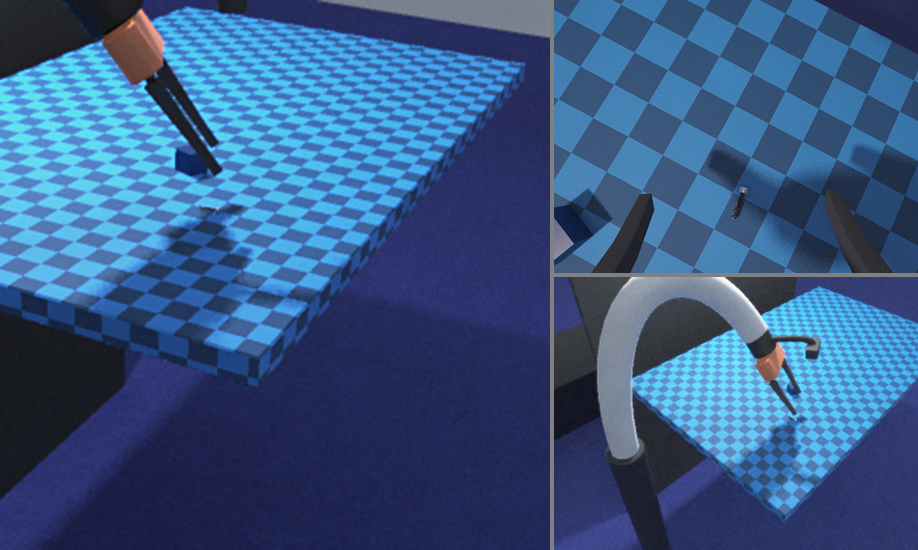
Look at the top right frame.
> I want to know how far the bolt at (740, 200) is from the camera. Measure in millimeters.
Roughly 197mm.
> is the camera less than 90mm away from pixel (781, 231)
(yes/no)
No.
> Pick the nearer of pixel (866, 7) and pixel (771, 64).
Pixel (771, 64).
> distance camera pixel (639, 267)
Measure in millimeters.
Roughly 194mm.
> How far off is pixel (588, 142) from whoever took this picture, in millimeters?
Roughly 204mm.
